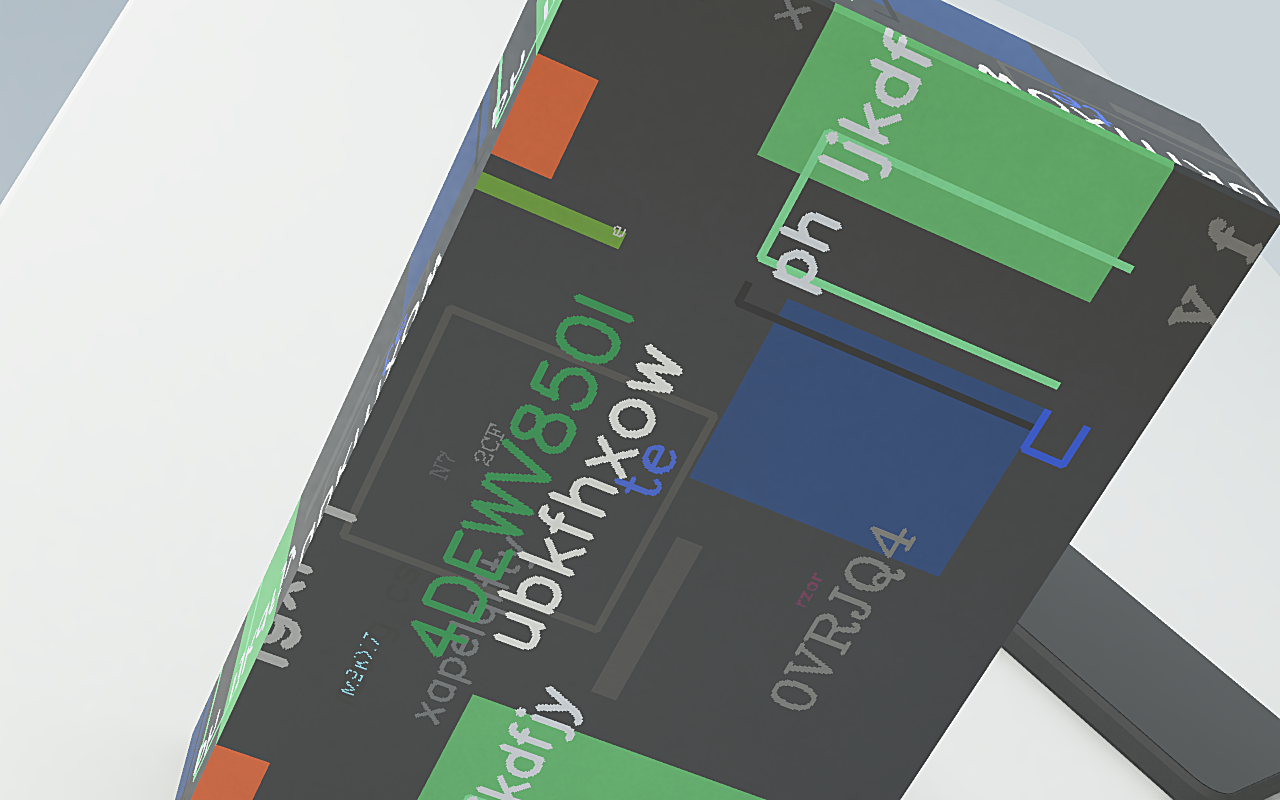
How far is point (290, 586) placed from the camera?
0.923ft

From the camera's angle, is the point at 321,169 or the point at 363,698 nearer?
the point at 363,698

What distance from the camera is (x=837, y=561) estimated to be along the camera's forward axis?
0.28m

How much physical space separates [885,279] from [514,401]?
53 millimetres

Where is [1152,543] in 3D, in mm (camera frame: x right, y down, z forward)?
(163, 46, 625)

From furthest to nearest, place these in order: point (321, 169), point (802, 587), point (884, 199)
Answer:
point (321, 169) > point (802, 587) > point (884, 199)

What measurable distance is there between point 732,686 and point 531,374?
6.0 centimetres

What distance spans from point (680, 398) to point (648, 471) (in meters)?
0.01

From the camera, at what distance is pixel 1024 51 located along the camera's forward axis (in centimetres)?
27.8

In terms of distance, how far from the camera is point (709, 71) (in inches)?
9.81

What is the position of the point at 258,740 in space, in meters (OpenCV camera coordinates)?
(-0.057, 0.051, 0.293)

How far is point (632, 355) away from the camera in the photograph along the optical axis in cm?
26.7

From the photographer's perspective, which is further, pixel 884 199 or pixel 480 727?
pixel 480 727

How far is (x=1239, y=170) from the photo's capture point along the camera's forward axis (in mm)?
275

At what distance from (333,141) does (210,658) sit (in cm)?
27.5

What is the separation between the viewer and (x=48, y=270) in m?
0.45

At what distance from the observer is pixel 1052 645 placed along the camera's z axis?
1.659ft

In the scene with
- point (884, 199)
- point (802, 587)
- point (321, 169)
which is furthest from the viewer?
point (321, 169)

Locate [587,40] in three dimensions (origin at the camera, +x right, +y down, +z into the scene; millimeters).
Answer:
(-7, -45, 247)

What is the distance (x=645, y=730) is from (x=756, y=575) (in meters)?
0.03

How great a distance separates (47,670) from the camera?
0.34m

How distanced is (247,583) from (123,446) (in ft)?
0.15
